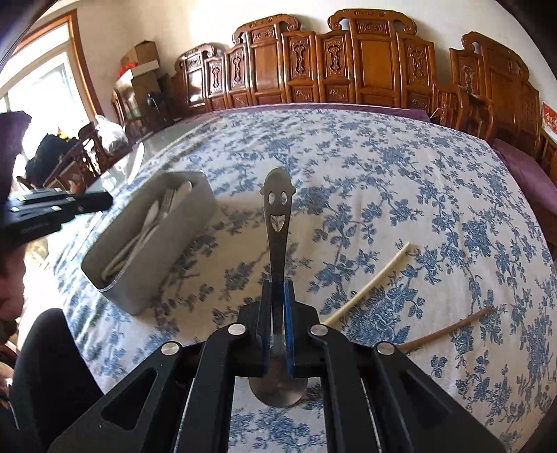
How far is it from the point at <159, 115> over to the point at <274, 414>?
1. 1298 mm 2. 2116 mm 3. 796 mm 4. 3451 mm
Answer:
2.
The point at <274, 414> and the point at <444, 228>: which one is nearer to the camera?
1. the point at <444, 228> 2. the point at <274, 414>
Answer:
2.
what is distance of the point at <159, 115> to the camera
1. 1501 mm 2. 695 mm 3. 321 mm
Answer:
1.
How far from the camera would you say the point at <352, 250> is?
1. 47 mm 2. 210 mm 3. 443 mm 4. 100 mm
Answer:
2.
Next: the point at <321, 296> or the point at <331, 236>, which is closer to the camera?
1. the point at <321, 296> 2. the point at <331, 236>
Answer:
1.
I'd like the distance from the camera to the point at <326, 199>.
1. 475 mm 2. 274 mm
Answer:
2.
distance the point at <352, 250> and the point at <326, 199>
1. 90 mm 2. 41 mm
Answer:
1.
